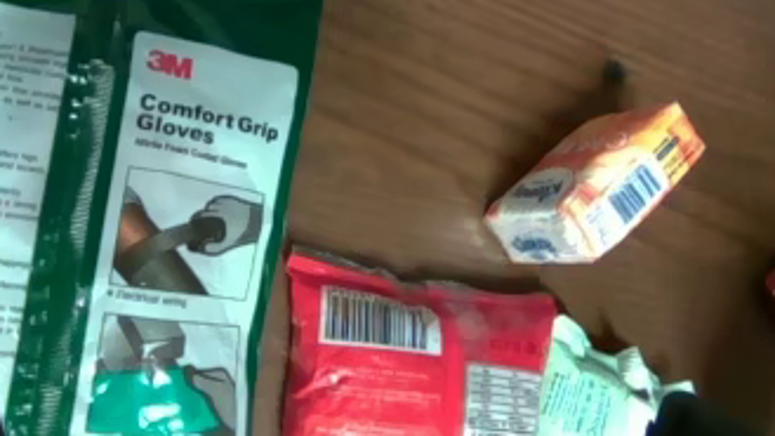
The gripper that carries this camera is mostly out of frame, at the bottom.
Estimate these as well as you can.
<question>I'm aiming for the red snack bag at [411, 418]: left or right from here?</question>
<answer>Right.</answer>
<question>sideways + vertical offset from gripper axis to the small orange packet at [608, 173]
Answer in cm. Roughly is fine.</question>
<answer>Right 11 centimetres and down 5 centimetres.</answer>
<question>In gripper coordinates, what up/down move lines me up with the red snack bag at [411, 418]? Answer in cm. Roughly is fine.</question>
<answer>Down 12 centimetres.</answer>
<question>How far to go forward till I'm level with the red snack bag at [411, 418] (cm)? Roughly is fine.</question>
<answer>12 centimetres.</answer>
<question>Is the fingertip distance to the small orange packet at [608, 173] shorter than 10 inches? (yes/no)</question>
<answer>Yes.</answer>
